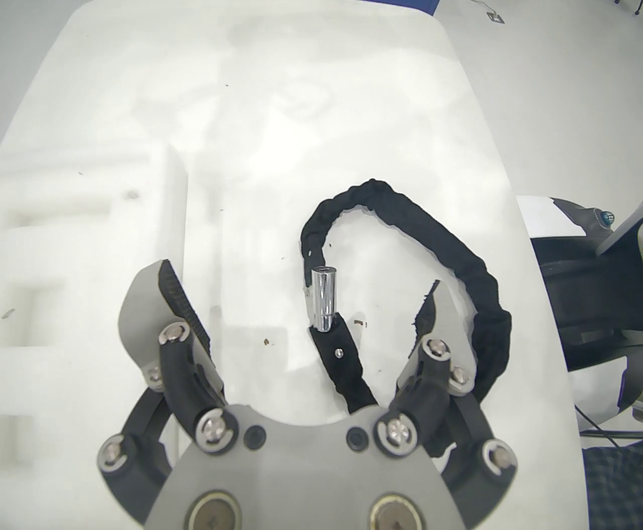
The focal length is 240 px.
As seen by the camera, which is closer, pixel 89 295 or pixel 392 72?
pixel 89 295

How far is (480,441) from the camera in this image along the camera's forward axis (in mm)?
65

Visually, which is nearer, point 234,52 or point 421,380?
point 421,380

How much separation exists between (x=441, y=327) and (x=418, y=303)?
147 millimetres

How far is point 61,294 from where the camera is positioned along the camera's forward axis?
171mm

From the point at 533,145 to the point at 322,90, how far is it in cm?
164.4

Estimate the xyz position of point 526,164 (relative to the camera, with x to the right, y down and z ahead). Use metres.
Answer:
(1.170, -0.560, 1.208)

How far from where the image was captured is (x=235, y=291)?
8.38 inches

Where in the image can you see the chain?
(452, 261)

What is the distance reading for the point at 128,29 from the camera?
302 millimetres

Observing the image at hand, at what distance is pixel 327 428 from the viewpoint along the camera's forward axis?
0.200 feet

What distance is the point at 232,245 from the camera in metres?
0.225

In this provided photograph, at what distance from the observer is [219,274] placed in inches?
8.49

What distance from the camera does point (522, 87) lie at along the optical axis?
1391 mm

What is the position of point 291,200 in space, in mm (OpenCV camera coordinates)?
(-16, -70, 245)

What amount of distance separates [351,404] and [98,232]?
242 millimetres

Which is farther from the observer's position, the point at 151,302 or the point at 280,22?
the point at 280,22

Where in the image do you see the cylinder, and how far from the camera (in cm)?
(323,298), 18.1 cm

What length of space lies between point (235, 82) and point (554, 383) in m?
0.480
